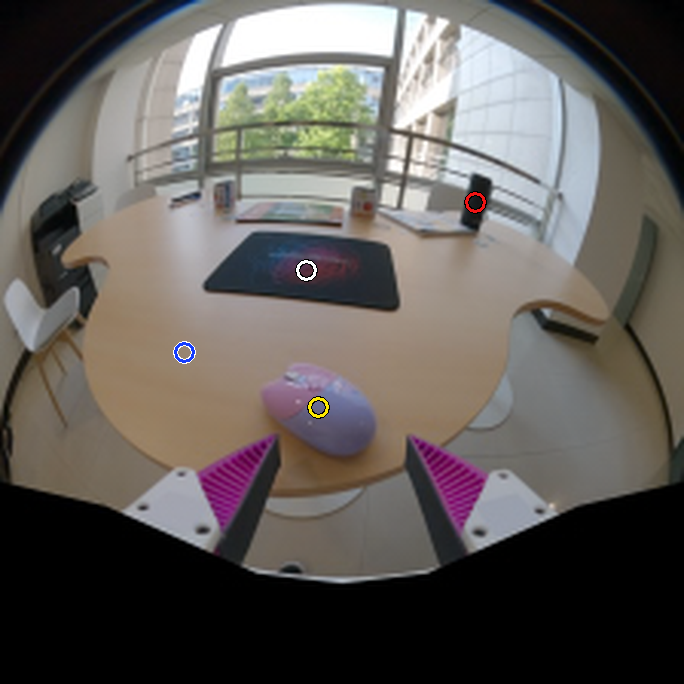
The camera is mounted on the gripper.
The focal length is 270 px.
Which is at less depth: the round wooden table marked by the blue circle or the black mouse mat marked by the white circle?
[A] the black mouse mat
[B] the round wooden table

B

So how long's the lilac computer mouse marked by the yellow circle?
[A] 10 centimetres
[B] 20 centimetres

A

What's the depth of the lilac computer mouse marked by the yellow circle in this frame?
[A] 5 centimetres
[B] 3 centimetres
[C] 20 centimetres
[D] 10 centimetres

C

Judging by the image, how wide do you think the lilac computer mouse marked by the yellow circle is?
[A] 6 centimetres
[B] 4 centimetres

A

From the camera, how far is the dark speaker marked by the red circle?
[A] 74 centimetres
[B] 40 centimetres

A

